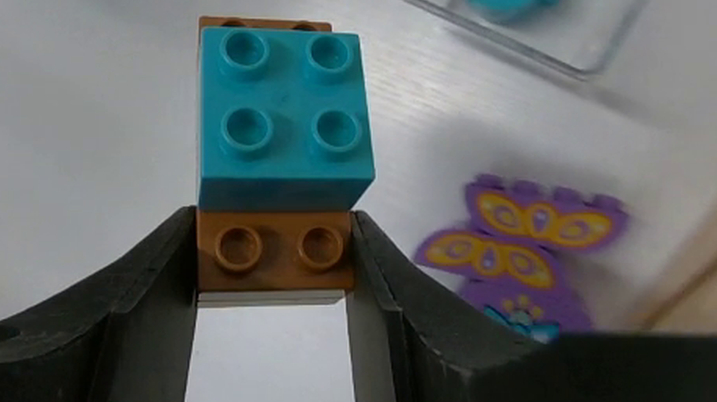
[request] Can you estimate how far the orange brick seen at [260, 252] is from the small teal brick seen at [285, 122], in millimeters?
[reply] Measured in 3D, the distance from the small teal brick seen at [285, 122] to the orange brick seen at [260, 252] is 26 mm.
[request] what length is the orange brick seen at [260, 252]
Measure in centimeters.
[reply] Lengthwise, the orange brick seen at [260, 252] comes in at around 2.9 cm.
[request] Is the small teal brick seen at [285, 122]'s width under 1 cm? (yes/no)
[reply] no
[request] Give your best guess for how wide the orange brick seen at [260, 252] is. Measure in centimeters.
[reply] The orange brick seen at [260, 252] is roughly 1.5 cm across.
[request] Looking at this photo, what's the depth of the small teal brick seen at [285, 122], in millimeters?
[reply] The small teal brick seen at [285, 122] sits 111 mm from the camera.
